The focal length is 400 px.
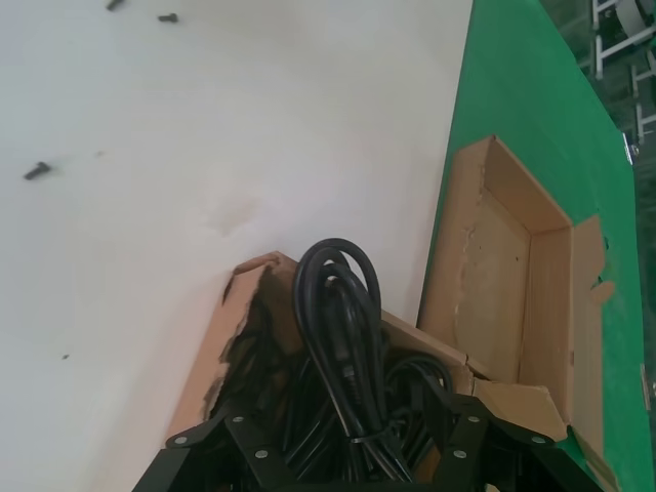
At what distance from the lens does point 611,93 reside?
4.063 m

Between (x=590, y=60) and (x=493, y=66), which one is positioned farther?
(x=590, y=60)

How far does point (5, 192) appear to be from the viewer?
7.37 inches

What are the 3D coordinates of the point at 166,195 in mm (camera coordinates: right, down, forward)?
(-96, -31, 236)

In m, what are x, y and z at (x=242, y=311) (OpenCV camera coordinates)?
(-0.044, 0.032, 0.204)

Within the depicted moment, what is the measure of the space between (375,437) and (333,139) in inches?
9.00

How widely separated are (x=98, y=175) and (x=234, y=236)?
8.3 centimetres

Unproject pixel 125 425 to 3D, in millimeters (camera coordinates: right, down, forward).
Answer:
(-102, 89, 199)

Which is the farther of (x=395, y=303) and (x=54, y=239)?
(x=395, y=303)

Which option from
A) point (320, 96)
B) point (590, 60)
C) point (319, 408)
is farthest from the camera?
point (590, 60)

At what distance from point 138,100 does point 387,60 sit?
26.3 cm

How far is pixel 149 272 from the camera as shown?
22.1cm

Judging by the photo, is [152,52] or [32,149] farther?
[152,52]

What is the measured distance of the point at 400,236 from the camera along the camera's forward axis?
36.3cm

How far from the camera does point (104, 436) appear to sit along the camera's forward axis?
7.59 inches

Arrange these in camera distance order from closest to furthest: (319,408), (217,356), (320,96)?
(217,356) → (319,408) → (320,96)

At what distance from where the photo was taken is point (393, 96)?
40.0 cm

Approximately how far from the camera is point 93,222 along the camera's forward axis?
0.208m

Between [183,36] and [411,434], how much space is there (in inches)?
12.03

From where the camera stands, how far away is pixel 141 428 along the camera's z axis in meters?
0.203

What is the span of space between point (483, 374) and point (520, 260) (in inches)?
9.18

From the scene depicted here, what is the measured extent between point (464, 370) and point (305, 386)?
125 millimetres

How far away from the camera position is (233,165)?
268 millimetres
